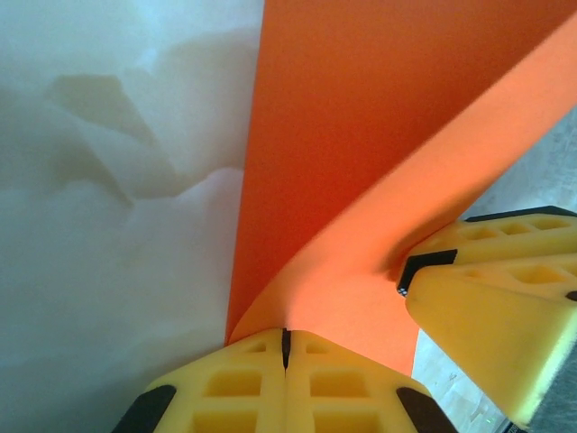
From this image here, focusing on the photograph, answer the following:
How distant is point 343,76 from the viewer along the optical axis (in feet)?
0.202

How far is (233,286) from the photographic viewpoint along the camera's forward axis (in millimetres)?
79

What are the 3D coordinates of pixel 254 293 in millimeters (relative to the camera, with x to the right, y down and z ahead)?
(-6, 16, 78)

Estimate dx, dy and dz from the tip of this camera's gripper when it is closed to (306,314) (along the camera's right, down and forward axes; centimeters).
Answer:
(0.6, -0.9, 0.2)

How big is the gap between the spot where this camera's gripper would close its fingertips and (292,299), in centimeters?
1.6

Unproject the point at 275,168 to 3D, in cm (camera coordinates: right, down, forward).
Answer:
(-0.1, -1.0, 6.9)

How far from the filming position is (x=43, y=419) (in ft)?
0.197

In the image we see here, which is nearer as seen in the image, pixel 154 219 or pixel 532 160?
pixel 154 219

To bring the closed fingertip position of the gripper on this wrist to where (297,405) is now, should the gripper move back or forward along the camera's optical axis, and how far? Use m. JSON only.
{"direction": "back", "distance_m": 0.035}

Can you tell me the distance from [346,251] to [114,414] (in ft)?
0.203

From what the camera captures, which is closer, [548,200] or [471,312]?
[471,312]

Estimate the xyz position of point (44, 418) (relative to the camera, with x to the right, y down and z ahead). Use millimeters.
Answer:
(-41, 34, 60)

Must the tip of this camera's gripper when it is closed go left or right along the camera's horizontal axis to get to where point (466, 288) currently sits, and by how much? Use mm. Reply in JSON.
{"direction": "right", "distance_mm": 47}

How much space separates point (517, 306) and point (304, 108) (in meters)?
0.068

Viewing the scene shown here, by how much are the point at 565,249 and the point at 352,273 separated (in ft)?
0.233

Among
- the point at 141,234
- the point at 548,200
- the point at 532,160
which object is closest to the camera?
the point at 141,234

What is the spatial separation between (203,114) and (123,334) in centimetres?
4.3

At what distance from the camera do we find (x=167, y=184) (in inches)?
2.49

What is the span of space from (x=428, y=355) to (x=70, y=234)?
6.51 inches

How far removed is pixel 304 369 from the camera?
0.070 metres

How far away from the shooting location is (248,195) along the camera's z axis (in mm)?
73

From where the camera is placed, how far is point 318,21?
6.2 cm

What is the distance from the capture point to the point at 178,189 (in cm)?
6.5

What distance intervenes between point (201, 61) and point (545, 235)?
11.4 centimetres

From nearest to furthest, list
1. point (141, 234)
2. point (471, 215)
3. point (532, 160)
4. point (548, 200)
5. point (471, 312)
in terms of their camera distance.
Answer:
point (141, 234) → point (471, 312) → point (471, 215) → point (532, 160) → point (548, 200)

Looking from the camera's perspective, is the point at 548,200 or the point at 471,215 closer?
the point at 471,215

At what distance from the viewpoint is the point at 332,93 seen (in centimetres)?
6.3
